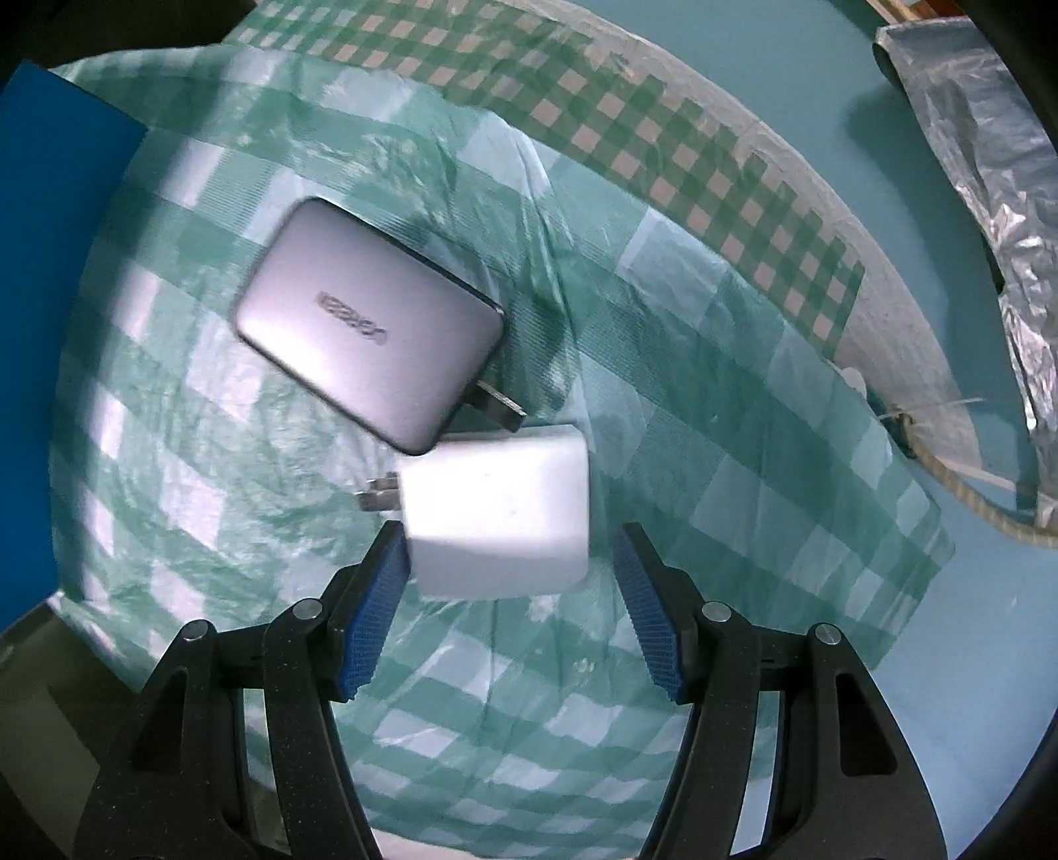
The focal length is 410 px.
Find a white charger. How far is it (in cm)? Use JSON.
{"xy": [499, 516], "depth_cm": 10.7}
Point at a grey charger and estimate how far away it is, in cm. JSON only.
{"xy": [367, 324], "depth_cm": 8.7}
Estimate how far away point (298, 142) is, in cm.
10.8
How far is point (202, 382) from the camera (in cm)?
12.2
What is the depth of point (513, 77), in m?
0.378
